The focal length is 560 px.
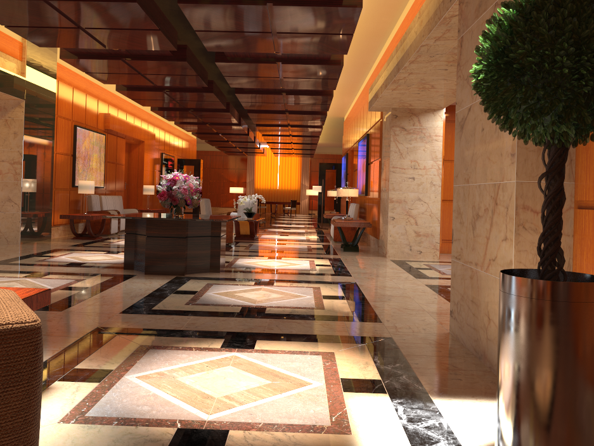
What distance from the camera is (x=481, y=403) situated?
306 cm

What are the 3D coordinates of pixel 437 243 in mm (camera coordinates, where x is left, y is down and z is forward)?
(-2539, 375, 10262)

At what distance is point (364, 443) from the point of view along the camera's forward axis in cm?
251

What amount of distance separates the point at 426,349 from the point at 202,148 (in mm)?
31941

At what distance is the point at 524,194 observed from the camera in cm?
329

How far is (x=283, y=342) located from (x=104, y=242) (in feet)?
27.8

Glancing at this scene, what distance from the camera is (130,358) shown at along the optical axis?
3623mm

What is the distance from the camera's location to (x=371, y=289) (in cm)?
667

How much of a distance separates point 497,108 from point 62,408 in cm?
245

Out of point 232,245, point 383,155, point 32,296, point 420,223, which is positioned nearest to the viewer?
point 32,296

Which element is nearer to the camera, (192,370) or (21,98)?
(192,370)

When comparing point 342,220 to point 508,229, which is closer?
point 508,229

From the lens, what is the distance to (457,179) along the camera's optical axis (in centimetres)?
450

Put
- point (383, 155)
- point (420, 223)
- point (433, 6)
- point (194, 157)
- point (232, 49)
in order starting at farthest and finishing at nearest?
point (194, 157) > point (383, 155) > point (420, 223) > point (232, 49) > point (433, 6)

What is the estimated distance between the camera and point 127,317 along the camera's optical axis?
15.7 feet

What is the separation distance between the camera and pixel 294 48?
8.29 m

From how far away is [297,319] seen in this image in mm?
4938

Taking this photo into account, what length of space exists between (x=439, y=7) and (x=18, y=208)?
8731mm

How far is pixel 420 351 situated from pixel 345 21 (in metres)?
4.50

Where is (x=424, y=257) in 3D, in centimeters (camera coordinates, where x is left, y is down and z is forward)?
(-231, 63, 1028)

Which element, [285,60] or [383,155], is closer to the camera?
[285,60]

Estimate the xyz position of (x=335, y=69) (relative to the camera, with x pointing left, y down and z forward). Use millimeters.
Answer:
(-658, -2651, 9596)

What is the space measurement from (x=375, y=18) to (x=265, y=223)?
1311 centimetres
